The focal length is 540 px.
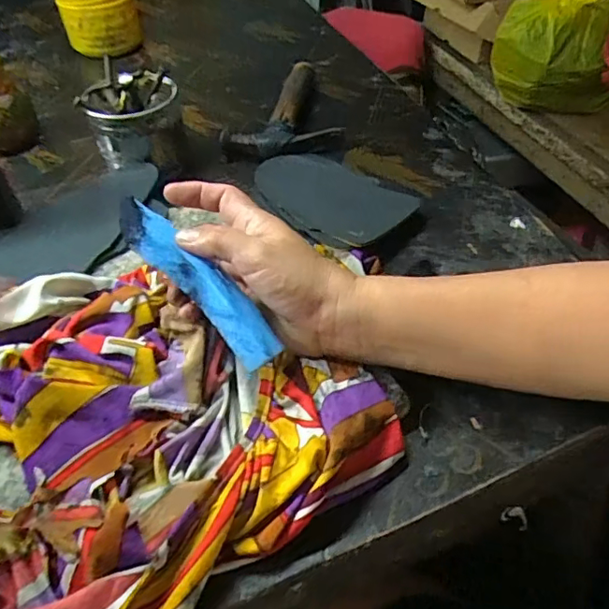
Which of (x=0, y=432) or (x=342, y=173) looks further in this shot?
(x=342, y=173)

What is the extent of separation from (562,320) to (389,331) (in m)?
0.097

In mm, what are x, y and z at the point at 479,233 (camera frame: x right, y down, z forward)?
(151, -61, 447)

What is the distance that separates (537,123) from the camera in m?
1.052

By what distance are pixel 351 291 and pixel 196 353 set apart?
0.319ft

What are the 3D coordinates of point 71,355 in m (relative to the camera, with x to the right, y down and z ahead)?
(-0.134, 0.029, 0.328)

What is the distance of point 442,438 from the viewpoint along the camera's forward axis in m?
0.329

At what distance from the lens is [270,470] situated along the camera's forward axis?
0.299m

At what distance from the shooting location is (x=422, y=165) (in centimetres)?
52.2

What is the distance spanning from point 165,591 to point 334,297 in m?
0.169

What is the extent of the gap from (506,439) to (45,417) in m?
0.264

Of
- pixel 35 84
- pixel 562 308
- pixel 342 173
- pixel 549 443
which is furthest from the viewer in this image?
pixel 35 84

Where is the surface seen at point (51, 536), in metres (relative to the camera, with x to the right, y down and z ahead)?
(-0.122, 0.112, 0.283)

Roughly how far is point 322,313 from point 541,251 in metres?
0.218

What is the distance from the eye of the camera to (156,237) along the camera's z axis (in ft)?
1.072

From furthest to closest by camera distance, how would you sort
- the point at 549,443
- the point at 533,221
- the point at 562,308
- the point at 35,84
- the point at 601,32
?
the point at 601,32
the point at 35,84
the point at 533,221
the point at 549,443
the point at 562,308

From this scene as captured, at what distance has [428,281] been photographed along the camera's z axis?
0.319 meters

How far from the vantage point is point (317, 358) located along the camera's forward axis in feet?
1.118

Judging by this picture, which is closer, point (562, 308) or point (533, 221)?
point (562, 308)

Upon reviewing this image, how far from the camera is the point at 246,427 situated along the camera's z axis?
319 mm

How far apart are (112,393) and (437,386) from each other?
19.5 centimetres

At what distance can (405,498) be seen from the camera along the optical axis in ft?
1.020

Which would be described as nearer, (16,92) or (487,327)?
(487,327)
